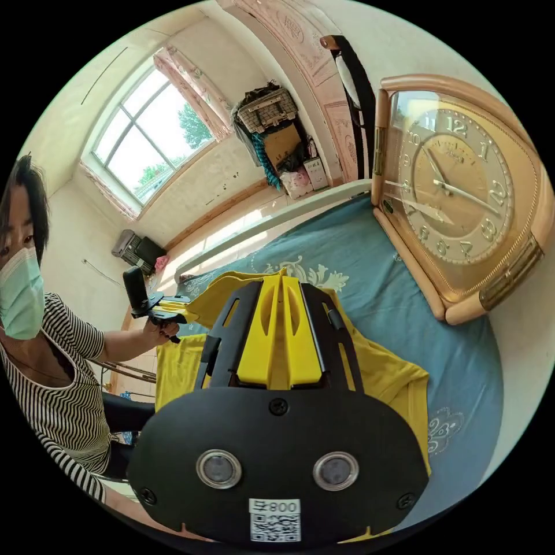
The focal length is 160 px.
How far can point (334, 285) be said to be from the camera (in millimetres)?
387

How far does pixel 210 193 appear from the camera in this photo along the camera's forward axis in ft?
8.258

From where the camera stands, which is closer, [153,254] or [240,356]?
[240,356]

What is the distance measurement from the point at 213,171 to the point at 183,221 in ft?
4.320

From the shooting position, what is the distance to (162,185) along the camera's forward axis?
2.256 metres

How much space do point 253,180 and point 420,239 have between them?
2771mm

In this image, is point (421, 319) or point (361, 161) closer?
point (421, 319)

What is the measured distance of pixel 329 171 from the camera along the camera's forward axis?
1360mm

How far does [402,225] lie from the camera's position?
0.324 meters

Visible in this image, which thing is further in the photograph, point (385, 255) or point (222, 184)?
point (222, 184)

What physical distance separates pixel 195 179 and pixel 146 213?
1.437 m

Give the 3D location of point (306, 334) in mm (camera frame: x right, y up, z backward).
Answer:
(13, -26, -76)

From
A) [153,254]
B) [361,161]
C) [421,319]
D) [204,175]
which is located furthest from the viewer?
[153,254]

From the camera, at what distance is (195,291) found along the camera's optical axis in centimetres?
66.1

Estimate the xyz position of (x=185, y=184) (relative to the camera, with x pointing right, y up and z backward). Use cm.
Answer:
(-166.6, 171.8, -229.1)

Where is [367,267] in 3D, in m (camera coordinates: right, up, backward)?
(0.219, 0.035, -0.364)

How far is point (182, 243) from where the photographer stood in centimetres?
316.4

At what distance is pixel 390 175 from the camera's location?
0.295 metres

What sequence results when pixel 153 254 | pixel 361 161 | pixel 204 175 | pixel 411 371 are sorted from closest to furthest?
pixel 411 371, pixel 361 161, pixel 204 175, pixel 153 254

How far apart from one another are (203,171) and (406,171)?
2.933m

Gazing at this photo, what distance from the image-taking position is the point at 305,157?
1.445 m

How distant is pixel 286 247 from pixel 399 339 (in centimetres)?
41.5

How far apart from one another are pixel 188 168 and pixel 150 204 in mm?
1198
